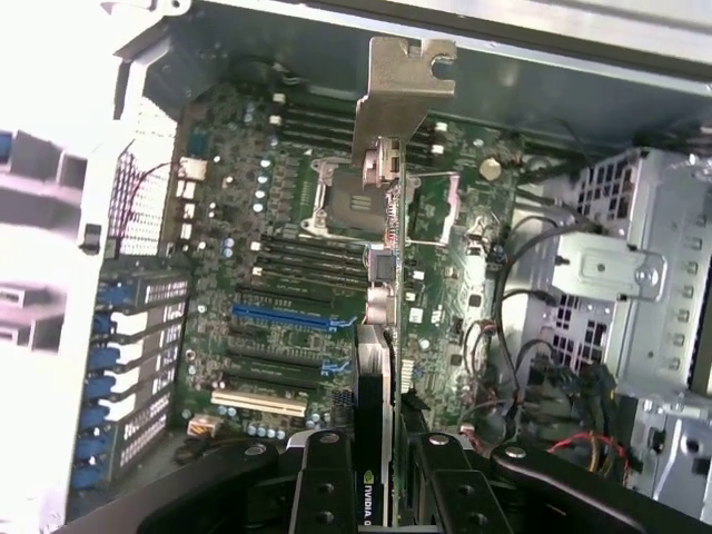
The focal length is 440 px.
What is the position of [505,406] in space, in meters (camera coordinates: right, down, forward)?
(0.128, 0.115, 0.372)

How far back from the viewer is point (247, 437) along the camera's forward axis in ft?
1.34

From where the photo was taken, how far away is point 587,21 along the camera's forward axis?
0.41 metres

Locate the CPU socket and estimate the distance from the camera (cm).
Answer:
[350,188], 40.5 cm

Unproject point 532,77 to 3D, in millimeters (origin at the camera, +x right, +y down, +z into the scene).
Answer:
(118, -129, 288)

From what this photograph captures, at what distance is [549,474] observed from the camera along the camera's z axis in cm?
9.0

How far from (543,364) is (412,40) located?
0.868 ft

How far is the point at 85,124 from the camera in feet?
1.38

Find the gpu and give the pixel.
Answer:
(385,334)

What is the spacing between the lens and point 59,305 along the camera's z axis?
417 mm

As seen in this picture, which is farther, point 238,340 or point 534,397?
point 238,340

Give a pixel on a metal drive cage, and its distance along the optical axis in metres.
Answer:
[623, 289], 0.335 metres

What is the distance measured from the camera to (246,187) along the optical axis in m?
0.40

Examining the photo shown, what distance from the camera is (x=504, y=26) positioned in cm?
25.7

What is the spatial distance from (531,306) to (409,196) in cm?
16.3

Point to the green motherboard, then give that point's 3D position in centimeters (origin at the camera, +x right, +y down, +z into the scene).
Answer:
(445,278), at (8.5, 0.6, 41.2)

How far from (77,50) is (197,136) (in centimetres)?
15.6

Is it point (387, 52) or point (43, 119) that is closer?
point (387, 52)

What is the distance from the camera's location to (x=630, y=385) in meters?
0.33

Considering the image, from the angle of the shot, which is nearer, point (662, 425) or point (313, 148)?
point (662, 425)

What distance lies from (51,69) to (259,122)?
0.21 meters
